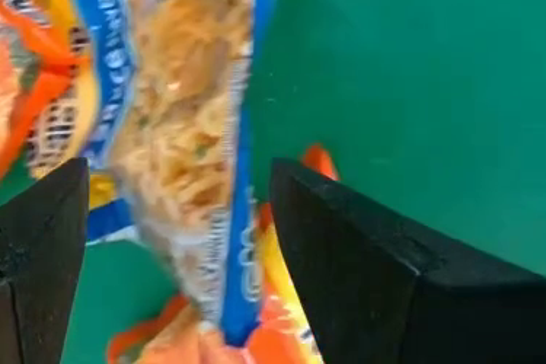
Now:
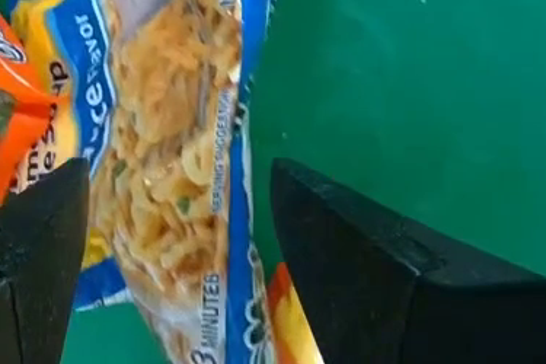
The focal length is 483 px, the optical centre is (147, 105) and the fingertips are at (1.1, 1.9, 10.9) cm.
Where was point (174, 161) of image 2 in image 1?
[192, 117]
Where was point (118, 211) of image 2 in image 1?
[144, 156]
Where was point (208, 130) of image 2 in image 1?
[222, 93]
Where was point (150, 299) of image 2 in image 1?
[165, 227]
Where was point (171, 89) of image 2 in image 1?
[189, 58]
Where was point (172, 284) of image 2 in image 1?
[186, 215]
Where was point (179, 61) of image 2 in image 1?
[197, 36]
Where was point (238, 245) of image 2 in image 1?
[241, 185]
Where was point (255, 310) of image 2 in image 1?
[251, 236]
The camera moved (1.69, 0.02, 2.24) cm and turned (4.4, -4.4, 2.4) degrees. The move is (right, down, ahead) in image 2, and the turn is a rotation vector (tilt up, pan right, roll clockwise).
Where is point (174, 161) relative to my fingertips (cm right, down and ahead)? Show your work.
Same point in image 1: (192, 117)
Lens distortion: small
With the camera's turn undone = (192, 117) rotated by (-4.4, 4.4, -2.4) degrees = (231, 152)
Parallax in x = 231 - 174 = 57 px
Pixels from centre = 231 - 147 = 84 px
Depth = (focal length · move right - pixels from centre · move ahead) / parallax = (483 · 1.69 - 84 · 2.24) / 57 = (816.27 - 188.16) / 57 = 628.11 / 57 = 11.0 cm
Right of the camera = (x - centre x) · depth / focal length = (174 - 147) · 11.0 / 483 = 0.6 cm
Down from the camera = (y - centre y) · depth / focal length = (161 - 105) · 11.0 / 483 = 1.3 cm
Offset = (right, down, depth) - fingertips = (0.6, 1.3, 11.0) - (1.1, 1.9, 10.9) = (-0.5, -0.6, 0.1) cm
Between the fingers? yes
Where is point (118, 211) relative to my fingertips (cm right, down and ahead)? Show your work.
Same point in image 1: (144, 156)
Lens distortion: small
With the camera's turn undone = (144, 156) rotated by (-4.4, 4.4, -2.4) degrees = (184, 193)
Parallax in x = 184 - 118 = 66 px
Pixels from centre = 184 - 147 = 37 px
Depth = (focal length · move right - pixels from centre · move ahead) / parallax = (483 · 1.69 - 37 · 2.24) / 66 = (816.27 - 82.88) / 66 = 733.39 / 66 = 11.1 cm
Right of the camera = (x - centre x) · depth / focal length = (118 - 147) · 11.1 / 483 = -0.7 cm
Down from the camera = (y - centre y) · depth / focal length = (211 - 105) · 11.1 / 483 = 2.4 cm
Offset = (right, down, depth) - fingertips = (-0.7, 2.4, 11.1) - (1.1, 1.9, 10.9) = (-1.8, 0.5, 0.2) cm
Between the fingers? yes
